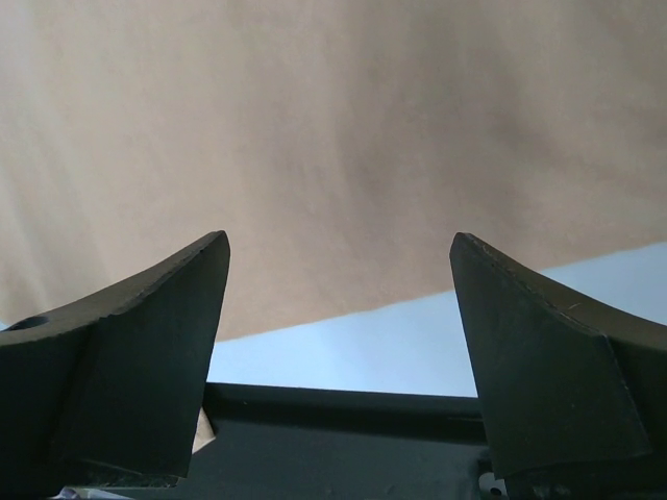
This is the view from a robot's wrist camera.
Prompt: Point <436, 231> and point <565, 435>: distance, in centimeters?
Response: 15cm

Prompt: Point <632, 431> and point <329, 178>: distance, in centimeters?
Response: 20cm

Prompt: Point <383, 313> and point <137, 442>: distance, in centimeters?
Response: 17cm

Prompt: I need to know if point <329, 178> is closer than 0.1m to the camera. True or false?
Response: False

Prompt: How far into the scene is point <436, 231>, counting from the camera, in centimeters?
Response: 22cm

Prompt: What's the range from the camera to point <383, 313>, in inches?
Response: 10in

